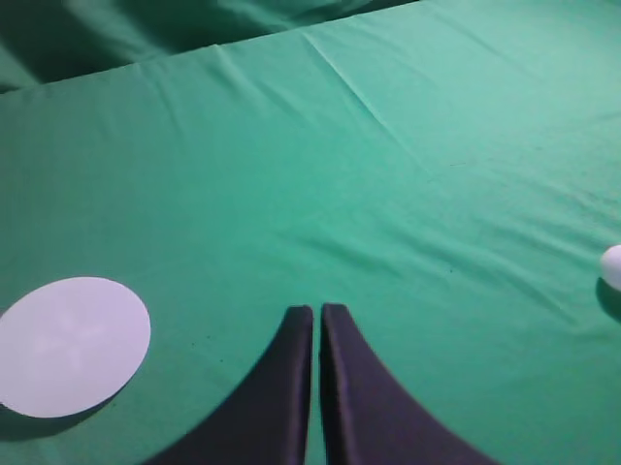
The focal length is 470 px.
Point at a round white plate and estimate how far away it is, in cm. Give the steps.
Position in the image: (74, 338)
Opposite edges: (75, 278), (75, 413)
Size in the image = 413 − 278 = 135 px
Physical size ≈ 9.5 cm
Depth = focal length × physical size ÷ size in the image = 470 × 9.5 ÷ 135 = 33.1 cm
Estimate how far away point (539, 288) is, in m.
0.35
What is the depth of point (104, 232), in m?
0.38
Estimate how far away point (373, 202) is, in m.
0.40
